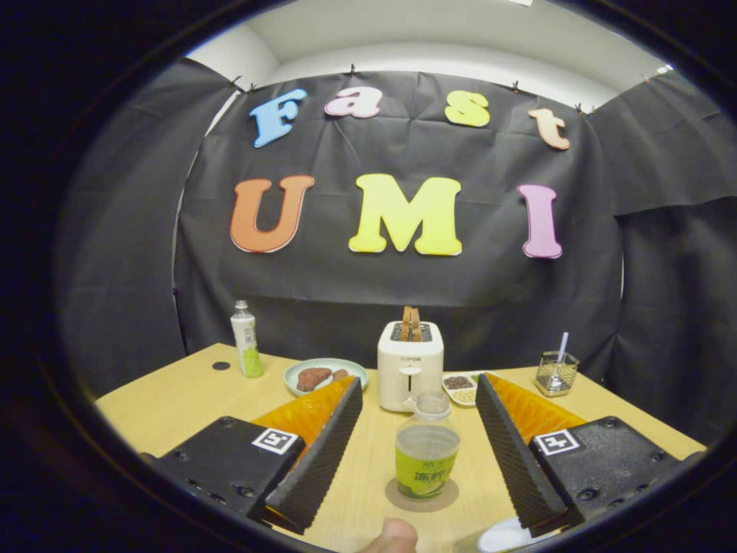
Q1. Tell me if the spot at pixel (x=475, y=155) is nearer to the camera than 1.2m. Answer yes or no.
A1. yes

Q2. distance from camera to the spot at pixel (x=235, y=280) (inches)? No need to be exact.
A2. approx. 29in

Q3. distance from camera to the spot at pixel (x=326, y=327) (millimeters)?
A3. approx. 718mm

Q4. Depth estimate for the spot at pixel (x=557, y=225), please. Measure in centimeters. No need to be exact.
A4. approx. 66cm

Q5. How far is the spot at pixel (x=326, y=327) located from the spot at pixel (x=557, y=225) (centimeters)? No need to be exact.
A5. approx. 86cm

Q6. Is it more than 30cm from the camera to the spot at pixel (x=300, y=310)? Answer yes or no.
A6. yes

